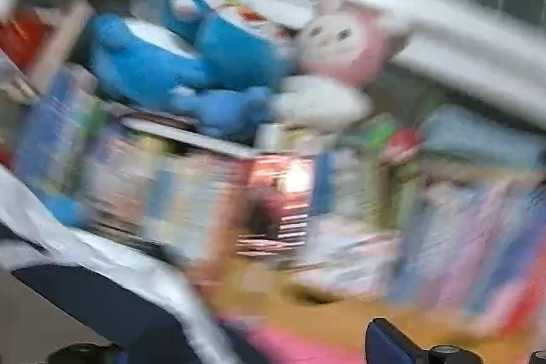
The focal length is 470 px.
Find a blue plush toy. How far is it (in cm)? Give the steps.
Position in the image: (228, 114)
Opposite edges: (186, 114), (268, 114)
Span in the image = 268 - 186 = 82 px
Physical span ≈ 12.2 cm
Depth = focal length × physical span / span in the image = 470 × 12.2 / 82 = 69.9 cm
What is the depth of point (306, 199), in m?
0.679
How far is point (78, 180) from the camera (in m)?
0.658
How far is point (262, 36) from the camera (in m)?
0.644
